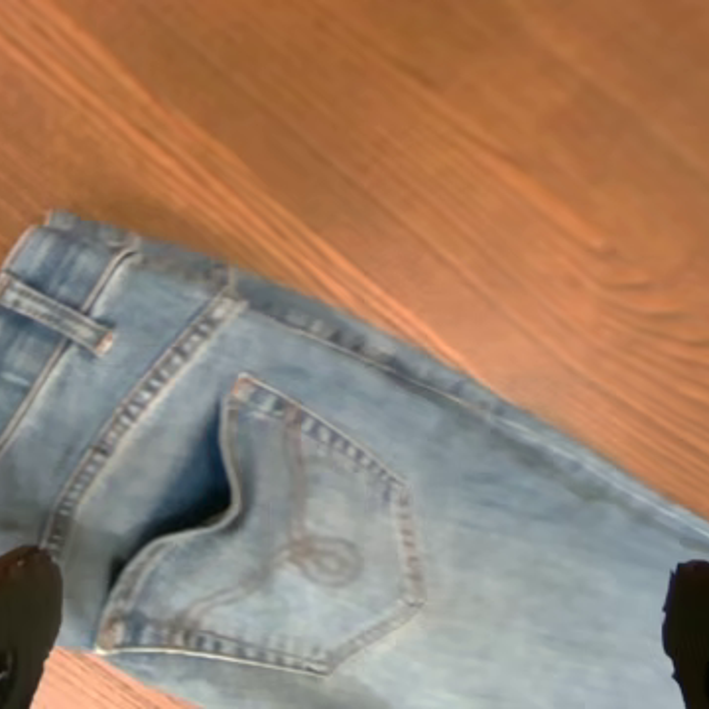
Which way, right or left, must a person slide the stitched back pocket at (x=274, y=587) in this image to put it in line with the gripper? right
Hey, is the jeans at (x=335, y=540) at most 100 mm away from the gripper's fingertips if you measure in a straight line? no
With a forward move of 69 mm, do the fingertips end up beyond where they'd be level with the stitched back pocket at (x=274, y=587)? no
